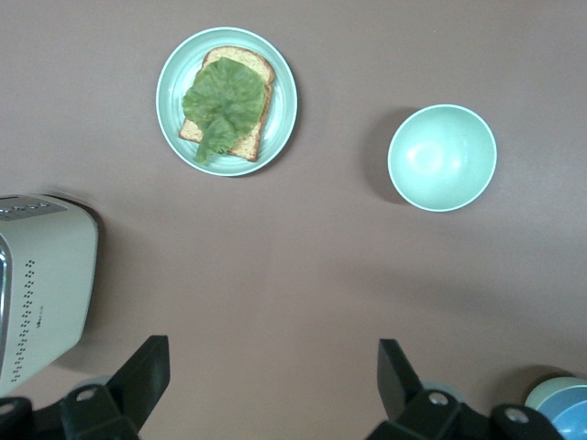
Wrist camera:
distance left right from fingers to the green bowl at (443, 150)? (in centimetres) Tell me briefly. -> 21.3 centimeters right, roughly.
In the direction the gripper is pointing, how far off is the green bowl at (443, 150)? (in centimetres) Tell me briefly. -> Estimated 33.9 centimeters.
In which direction and by how much should the end effector translate sideways to align with the toaster at (48, 233)? (in centimetres) Answer in a sentence. -> It comes to 30.8 centimeters left.
Does the TCP fall short of the toaster at (48, 233) after 21 centimeters along its heading? (yes/no) -> Yes.
For the gripper to line up with the green bowl at (443, 150), what vertical move in the gripper frame is needed? (in centimetres) Answer in a sentence. -> You need 13.4 centimeters up.
in gripper-cam coordinates, is the toaster at (48, 233) an up move or a down move? Tell me briefly. -> Up, in its own frame.
